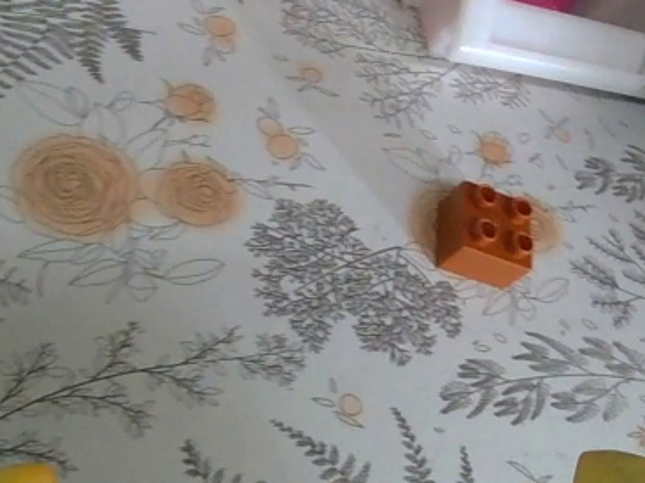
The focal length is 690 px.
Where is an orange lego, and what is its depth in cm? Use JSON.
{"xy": [482, 245], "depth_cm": 25.5}
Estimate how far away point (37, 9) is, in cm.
25.3
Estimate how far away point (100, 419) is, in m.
0.196
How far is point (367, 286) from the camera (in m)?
0.251
